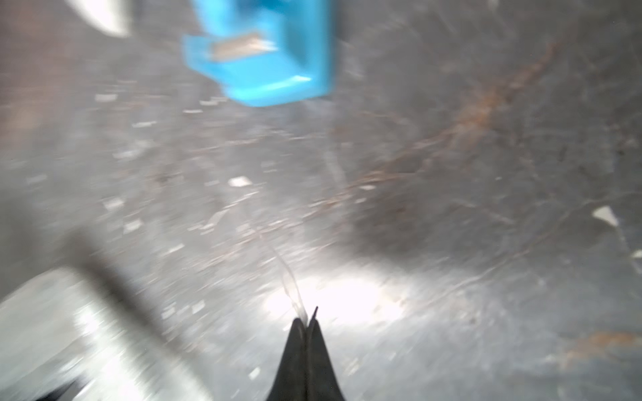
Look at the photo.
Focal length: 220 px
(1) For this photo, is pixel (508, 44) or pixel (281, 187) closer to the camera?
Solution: pixel (508, 44)
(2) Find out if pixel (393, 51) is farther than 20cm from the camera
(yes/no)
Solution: no
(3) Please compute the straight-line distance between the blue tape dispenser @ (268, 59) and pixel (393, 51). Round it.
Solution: 5cm
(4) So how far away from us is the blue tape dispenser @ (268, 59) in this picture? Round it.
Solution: 8cm
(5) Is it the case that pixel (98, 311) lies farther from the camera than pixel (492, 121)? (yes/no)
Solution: yes
